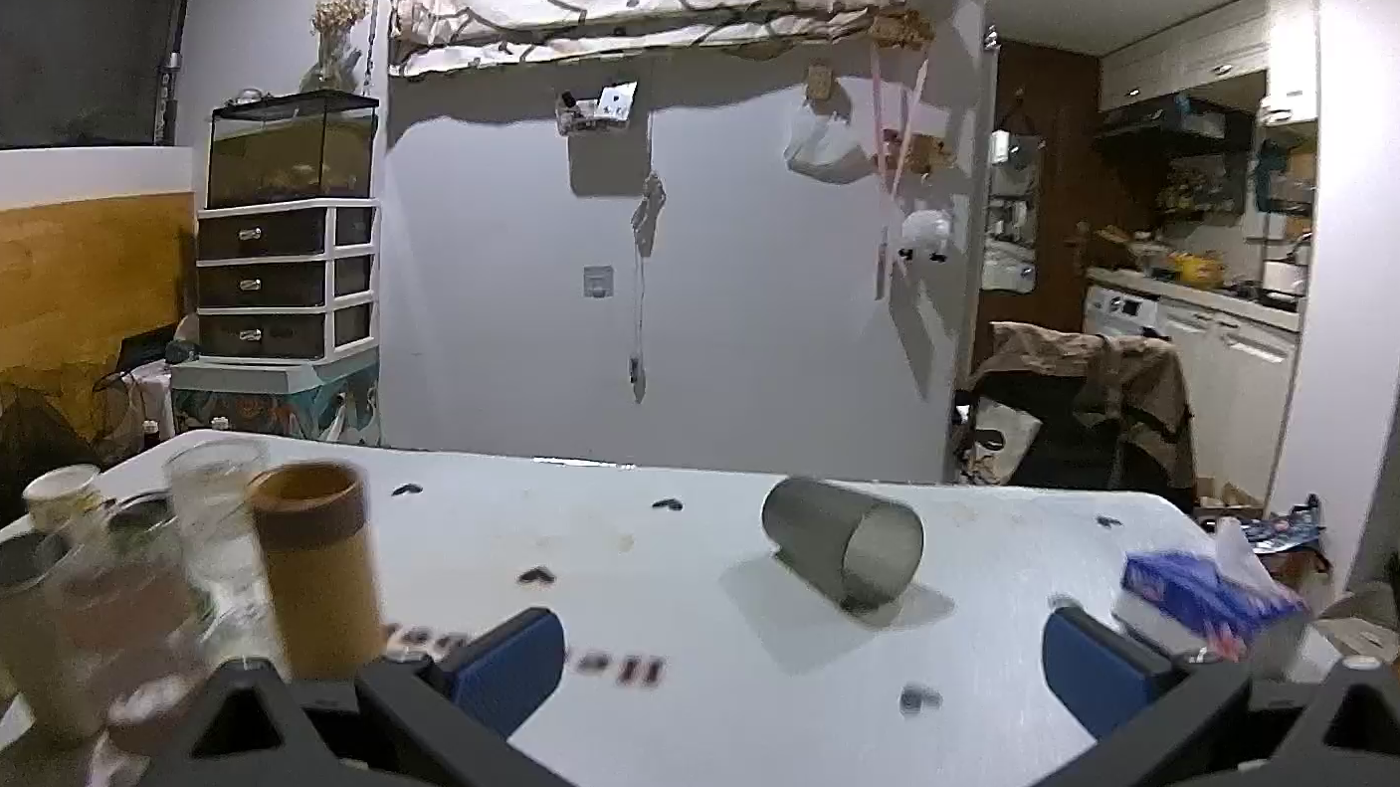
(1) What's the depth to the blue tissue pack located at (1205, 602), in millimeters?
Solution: 405 millimeters
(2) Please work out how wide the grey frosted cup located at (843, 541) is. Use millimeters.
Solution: 78 millimeters
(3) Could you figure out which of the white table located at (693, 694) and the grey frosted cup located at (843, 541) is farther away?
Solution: the grey frosted cup
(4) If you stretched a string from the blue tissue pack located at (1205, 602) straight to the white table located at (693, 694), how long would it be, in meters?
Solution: 0.312 meters
